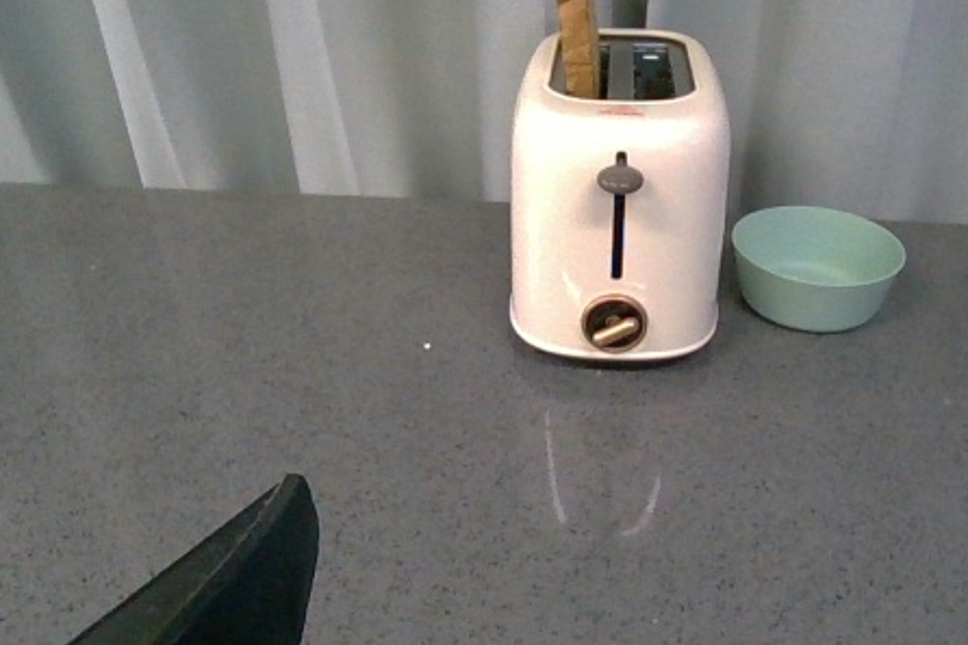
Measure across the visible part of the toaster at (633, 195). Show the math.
Actual span ≈ 12.2 cm
Edges: (512, 194), (725, 197)
Span in pixels = √((725 − 512)² + (197 − 194)²) = 213 px
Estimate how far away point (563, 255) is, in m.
0.502
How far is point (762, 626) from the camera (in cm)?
38.4
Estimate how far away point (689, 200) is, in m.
0.482
